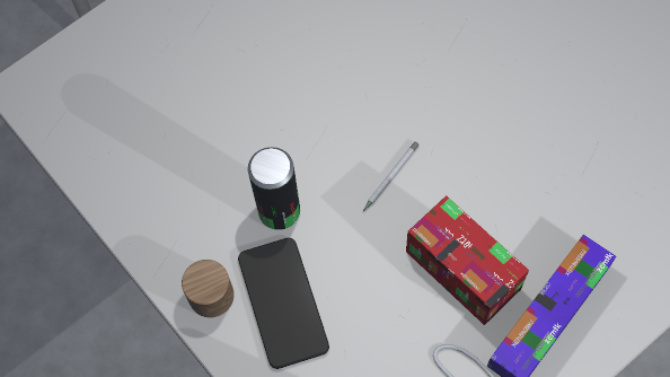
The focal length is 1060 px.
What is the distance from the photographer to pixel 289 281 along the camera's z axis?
128.5cm

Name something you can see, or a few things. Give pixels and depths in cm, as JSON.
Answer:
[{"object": "box", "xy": [551, 312], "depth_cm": 122.8}, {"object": "phone", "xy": [283, 303], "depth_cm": 127.4}]

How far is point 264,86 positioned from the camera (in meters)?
1.406

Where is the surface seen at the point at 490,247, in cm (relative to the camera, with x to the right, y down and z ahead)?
(18.0, 6.9, 122.9)

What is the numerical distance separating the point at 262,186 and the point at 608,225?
437 mm

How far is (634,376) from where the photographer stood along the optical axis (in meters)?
1.947

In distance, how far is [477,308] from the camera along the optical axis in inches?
48.77

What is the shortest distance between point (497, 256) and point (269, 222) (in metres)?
0.283

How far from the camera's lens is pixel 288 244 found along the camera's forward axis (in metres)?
1.305

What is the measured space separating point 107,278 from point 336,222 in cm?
86.6

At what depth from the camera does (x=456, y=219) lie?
124.4cm

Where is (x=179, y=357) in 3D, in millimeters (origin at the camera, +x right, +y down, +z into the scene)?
(-292, 318, 1986)

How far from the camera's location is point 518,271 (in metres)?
1.216

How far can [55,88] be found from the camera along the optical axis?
1.414 m
